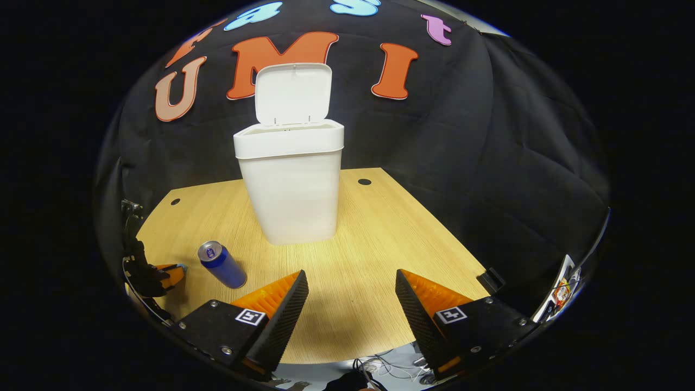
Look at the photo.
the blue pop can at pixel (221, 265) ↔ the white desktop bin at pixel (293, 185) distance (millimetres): 196
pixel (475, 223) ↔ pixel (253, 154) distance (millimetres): 872
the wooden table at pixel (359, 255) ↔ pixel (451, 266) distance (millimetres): 223
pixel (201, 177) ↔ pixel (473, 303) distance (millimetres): 906
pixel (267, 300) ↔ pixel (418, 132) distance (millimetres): 810
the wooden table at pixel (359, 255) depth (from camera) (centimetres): 36.5
